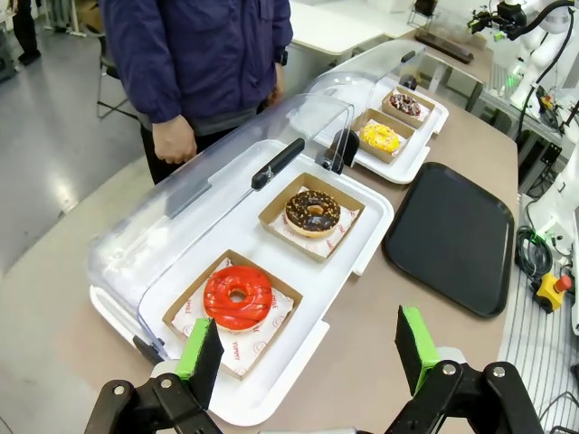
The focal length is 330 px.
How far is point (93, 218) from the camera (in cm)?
134.1
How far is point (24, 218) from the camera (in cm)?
138.7
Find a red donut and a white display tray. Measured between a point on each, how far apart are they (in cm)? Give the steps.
Red donut: pixel (246, 280), depth ≈ 43.4 cm
White display tray: pixel (246, 401), depth ≈ 36.6 cm
Difference in the image plane ≈ 14.5 cm
Depth difference = 43.4 − 36.6 = 6.8 cm
Straight-line distance = √(difference in the image plane² + depth difference²) = √(14.5² + 6.8²) = 16.0 cm
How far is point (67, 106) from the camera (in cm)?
203.5
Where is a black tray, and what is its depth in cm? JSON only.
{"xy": [449, 237], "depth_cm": 58.5}
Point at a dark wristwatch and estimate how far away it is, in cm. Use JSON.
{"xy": [280, 53], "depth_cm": 73.8}
